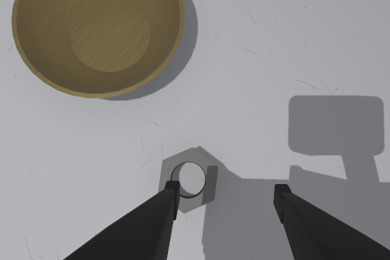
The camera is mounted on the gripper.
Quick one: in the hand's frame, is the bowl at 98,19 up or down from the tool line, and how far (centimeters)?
8.4 centimetres up.
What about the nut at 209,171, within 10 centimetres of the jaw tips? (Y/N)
Y.
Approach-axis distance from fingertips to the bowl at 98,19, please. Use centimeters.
12.7 centimetres.
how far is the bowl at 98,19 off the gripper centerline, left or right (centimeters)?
9.5 centimetres to the left.
